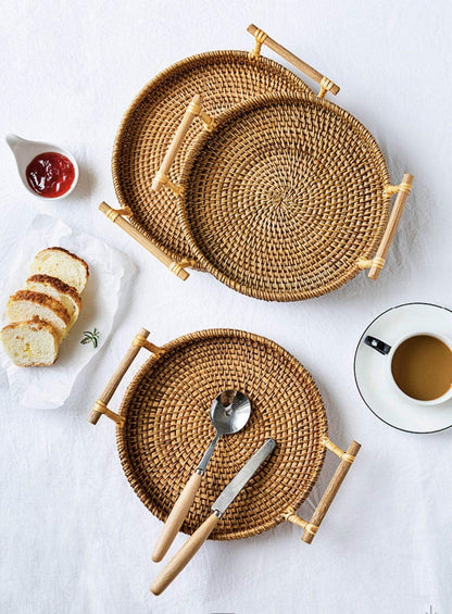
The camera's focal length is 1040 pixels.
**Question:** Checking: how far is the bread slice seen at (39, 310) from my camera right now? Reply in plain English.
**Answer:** Maybe 115.7 centimetres.

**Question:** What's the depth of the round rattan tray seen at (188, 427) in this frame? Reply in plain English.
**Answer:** Looks like 113.5 centimetres.

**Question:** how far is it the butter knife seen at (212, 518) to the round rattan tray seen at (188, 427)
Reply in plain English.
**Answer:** Straight line: 11.1 centimetres.

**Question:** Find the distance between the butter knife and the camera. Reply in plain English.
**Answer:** Around 107.2 centimetres.

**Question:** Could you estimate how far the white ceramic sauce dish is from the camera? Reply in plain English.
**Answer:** Somewhere near 116.7 centimetres.

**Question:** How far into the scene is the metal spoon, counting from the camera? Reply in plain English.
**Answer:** Around 112.0 centimetres.

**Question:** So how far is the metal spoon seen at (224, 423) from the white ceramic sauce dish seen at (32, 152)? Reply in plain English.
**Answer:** Just about 37.1 centimetres.

